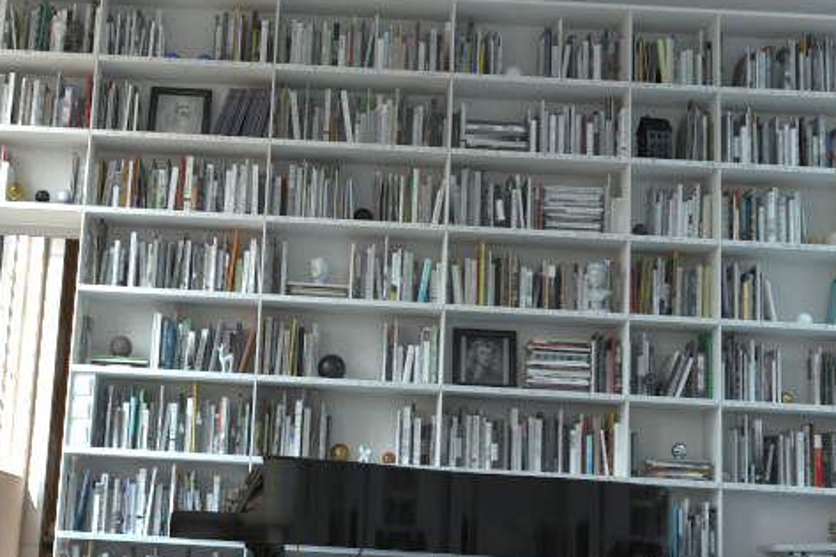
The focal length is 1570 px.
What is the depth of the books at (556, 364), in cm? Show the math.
Opposite edges: (525, 364), (588, 363)
Real size ≈ 29.3 cm
Apparent size = √((588 − 525)² + (364 − 363)²) = 63 px
Depth = focal length × real size / apparent size = 1570 × 29.3 / 63 = 730.2 cm
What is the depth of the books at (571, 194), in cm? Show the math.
Opposite edges: (544, 192), (603, 194)
Real size ≈ 28.0 cm
Apparent size = √((603 − 544)² + (194 − 192)²) = 59 px
Depth = focal length × real size / apparent size = 1570 × 28.0 / 59 = 745.1 cm
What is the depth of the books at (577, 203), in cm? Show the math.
Opposite edges: (544, 203), (602, 203)
Real size ≈ 27.6 cm
Apparent size = 602 − 544 = 58 px
Depth = focal length × real size / apparent size = 1570 × 27.6 / 58 = 747.1 cm
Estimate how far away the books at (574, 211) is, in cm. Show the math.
Opposite edges: (544, 212), (603, 209)
Real size ≈ 27.8 cm
Apparent size = √((603 − 544)² + (212 − 209)²) = 59 px
Depth = focal length × real size / apparent size = 1570 × 27.8 / 59 = 739.8 cm
